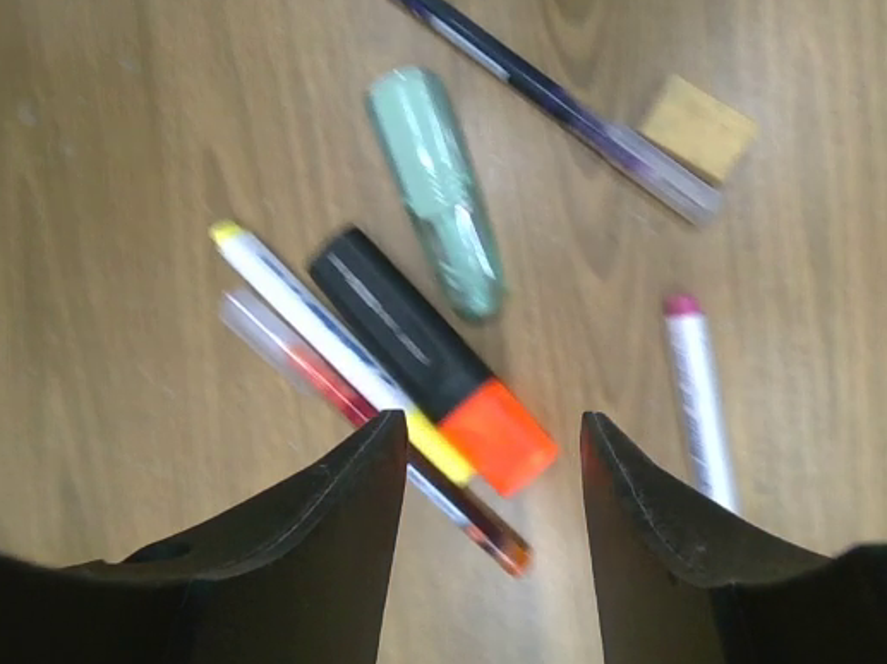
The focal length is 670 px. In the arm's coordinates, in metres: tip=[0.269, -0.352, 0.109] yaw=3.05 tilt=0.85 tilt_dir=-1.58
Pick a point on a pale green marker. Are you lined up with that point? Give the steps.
Pale green marker: at (410, 112)
Where the gripper would land if it went straight down: (529, 387)
Error right in the picture ~ -0.037 m
Error up in the picture ~ 0.092 m
Picture right, in the arm's axes = (cos(yaw), sin(yaw)) = (cos(3.05), sin(3.05)) = (-0.996, 0.091)
Picture up, in the arm's axes = (-sin(yaw), cos(yaw)) = (-0.091, -0.996)
Move = error right * picture right + error up * picture up = -0.037 * (-0.996, 0.091) + 0.092 * (-0.091, -0.996) = (0.028, -0.095) m
Target = tip + move = (0.269, -0.352) + (0.028, -0.095) = (0.297, -0.447) m
Distance to move = sqrt(0.028**2 + (-0.095)**2) = 0.099 m
Lined up (within 0.02 m)? 0.099 >= 0.02, so no
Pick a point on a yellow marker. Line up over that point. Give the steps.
Yellow marker: at (251, 258)
Where the gripper would land if it went straight down: (529, 387)
Error right in the picture ~ -0.096 m
Error up in the picture ~ 0.045 m
Picture right, in the arm's axes = (cos(yaw), sin(yaw)) = (cos(3.05), sin(3.05)) = (-0.996, 0.091)
Picture up, in the arm's axes = (-sin(yaw), cos(yaw)) = (-0.091, -0.996)
Move = error right * picture right + error up * picture up = -0.096 * (-0.996, 0.091) + 0.045 * (-0.091, -0.996) = (0.092, -0.054) m
Target = tip + move = (0.269, -0.352) + (0.092, -0.054) = (0.361, -0.406) m
Distance to move = sqrt(0.092**2 + (-0.054)**2) = 0.107 m
Lined up before moving (within 0.02 m)? 0.107 >= 0.02, so no
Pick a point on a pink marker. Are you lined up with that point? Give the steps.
Pink marker: at (685, 321)
Where the gripper would land if it went straight down: (529, 387)
Error right in the picture ~ 0.053 m
Error up in the picture ~ 0.023 m
Picture right, in the arm's axes = (cos(yaw), sin(yaw)) = (cos(3.05), sin(3.05)) = (-0.996, 0.091)
Picture up, in the arm's axes = (-sin(yaw), cos(yaw)) = (-0.091, -0.996)
Move = error right * picture right + error up * picture up = 0.053 * (-0.996, 0.091) + 0.023 * (-0.091, -0.996) = (-0.055, -0.018) m
Target = tip + move = (0.269, -0.352) + (-0.055, -0.018) = (0.214, -0.370) m
Distance to move = sqrt((-0.055)**2 + (-0.018)**2) = 0.058 m
Lined up (within 0.02 m)? 0.058 >= 0.02, so no
